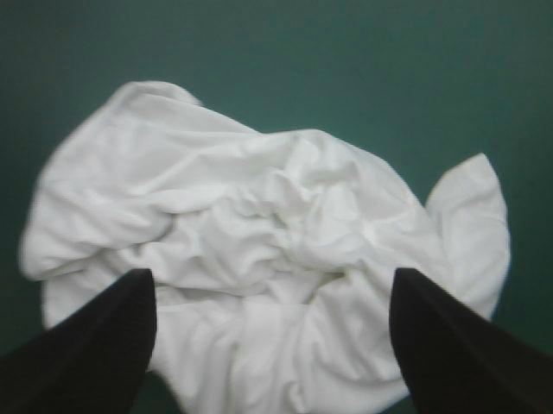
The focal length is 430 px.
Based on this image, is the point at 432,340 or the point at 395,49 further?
the point at 395,49

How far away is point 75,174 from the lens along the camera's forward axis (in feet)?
1.14

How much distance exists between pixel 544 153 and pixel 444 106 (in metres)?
0.09

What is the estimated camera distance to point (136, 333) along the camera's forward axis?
103 mm

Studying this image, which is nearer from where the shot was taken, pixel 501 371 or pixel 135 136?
pixel 501 371

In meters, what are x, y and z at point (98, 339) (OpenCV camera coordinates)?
(-0.034, 0.030, 0.084)

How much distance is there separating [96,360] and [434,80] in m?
0.37

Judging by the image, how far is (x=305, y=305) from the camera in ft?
1.11

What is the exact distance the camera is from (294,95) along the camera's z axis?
14.60 inches

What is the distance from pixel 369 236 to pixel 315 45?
17.5 centimetres

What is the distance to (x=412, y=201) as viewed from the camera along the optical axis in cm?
35.7

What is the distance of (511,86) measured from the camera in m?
0.39

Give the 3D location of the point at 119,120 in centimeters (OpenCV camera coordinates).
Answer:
(-12.7, -5.5, 35.6)

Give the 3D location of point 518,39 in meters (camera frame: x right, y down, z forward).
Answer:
(0.225, -0.135, 0.395)

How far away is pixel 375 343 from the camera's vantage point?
32.8 cm

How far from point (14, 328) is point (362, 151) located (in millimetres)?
307

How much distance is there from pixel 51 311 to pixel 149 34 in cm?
23.9

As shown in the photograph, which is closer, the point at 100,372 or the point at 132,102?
the point at 100,372

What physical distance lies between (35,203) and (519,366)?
0.35 meters

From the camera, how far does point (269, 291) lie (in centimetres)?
33.9

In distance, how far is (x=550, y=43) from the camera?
0.40m
